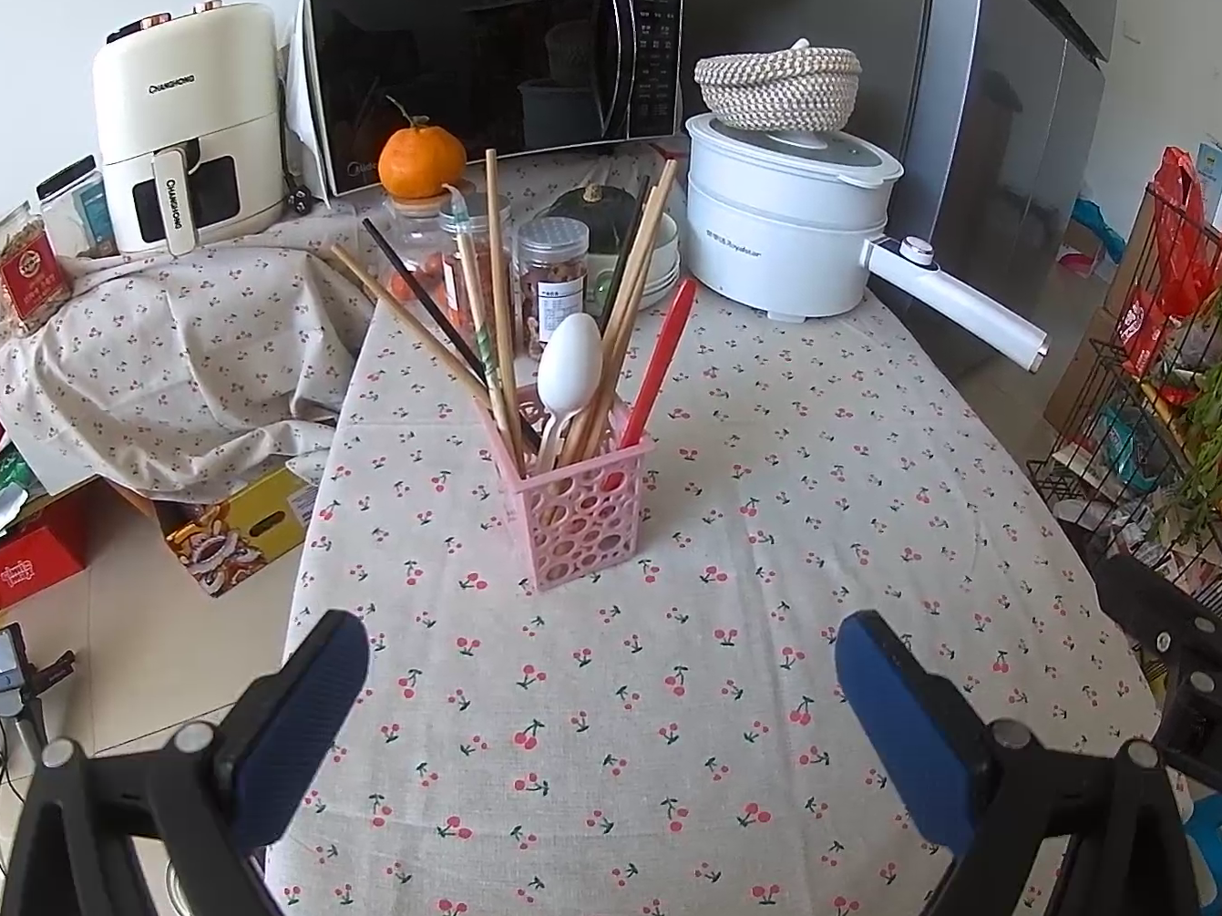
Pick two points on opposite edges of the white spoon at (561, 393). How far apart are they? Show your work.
Actual size ≈ 2.6 cm
Edge pixels: (537, 389), (592, 398)
Apparent size = √((592 - 537)² + (398 - 389)²) = 56 px
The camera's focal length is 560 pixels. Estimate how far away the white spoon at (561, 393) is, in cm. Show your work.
Distance from the camera = focal length × actual size / apparent size = 560 × 2.6 / 56 = 26.0 cm
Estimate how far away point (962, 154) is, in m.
0.49
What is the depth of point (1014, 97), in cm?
47.1
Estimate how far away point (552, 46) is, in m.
0.48
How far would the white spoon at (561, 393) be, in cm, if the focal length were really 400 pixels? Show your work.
Distance from the camera = focal length × actual size / apparent size = 400 × 2.6 / 56 = 18.6 cm
